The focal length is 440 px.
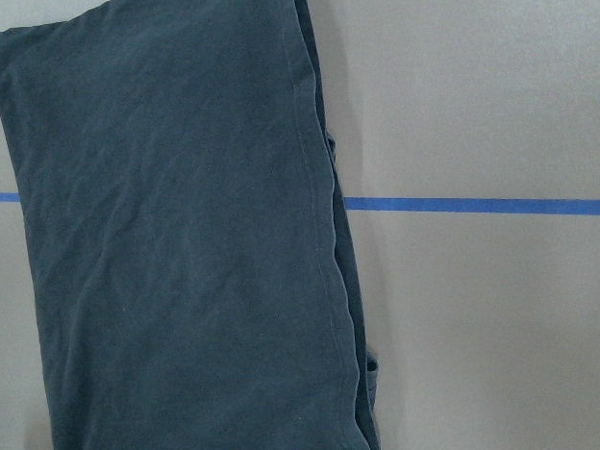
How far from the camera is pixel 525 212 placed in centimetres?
30.3

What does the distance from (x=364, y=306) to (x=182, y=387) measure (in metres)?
0.19

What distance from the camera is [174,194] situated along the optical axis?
0.41 metres

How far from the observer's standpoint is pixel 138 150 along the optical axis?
423mm

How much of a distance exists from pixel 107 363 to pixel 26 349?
12.2cm

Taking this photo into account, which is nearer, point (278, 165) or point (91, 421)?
point (278, 165)

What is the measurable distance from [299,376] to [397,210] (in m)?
0.15

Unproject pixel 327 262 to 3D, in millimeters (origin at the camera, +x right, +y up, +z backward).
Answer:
(21, -29, -347)

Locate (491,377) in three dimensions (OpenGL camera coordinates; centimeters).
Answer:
(13.4, -10.7, -31.1)

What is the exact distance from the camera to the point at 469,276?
316 mm

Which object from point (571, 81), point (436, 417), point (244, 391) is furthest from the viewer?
point (244, 391)

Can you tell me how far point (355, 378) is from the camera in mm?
334

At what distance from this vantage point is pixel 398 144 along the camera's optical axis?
335mm

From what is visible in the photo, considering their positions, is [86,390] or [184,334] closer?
[184,334]

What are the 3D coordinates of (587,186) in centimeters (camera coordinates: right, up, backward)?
(18.8, 2.5, -29.0)

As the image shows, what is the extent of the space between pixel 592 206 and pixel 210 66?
0.32 metres

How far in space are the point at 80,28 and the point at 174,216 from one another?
0.23 m

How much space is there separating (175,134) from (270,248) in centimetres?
14.1

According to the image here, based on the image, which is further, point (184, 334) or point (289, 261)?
point (184, 334)

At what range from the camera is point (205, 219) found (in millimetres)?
395

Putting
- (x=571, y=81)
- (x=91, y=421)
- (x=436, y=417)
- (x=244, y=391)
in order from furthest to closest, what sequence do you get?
1. (x=91, y=421)
2. (x=244, y=391)
3. (x=436, y=417)
4. (x=571, y=81)

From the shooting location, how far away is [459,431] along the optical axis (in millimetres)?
318

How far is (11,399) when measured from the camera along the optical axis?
0.50 meters
